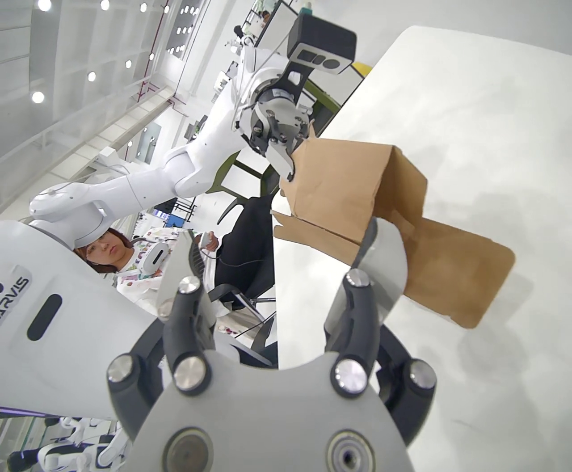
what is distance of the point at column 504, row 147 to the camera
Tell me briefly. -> It's 0.224 m away.
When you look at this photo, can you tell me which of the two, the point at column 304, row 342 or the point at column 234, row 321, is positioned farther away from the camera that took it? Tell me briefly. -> The point at column 234, row 321 lies farther out.
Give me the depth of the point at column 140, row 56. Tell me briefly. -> Approximately 5.302 m.
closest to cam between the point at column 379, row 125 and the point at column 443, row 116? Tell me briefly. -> That's the point at column 443, row 116.
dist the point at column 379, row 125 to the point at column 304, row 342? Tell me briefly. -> 0.449 m or so.
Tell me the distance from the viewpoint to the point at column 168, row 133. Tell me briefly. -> I'd estimate 5.820 m.
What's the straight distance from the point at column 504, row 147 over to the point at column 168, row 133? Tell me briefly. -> approx 6.959 m
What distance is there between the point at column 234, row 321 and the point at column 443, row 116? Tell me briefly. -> My estimate is 1.090 m.
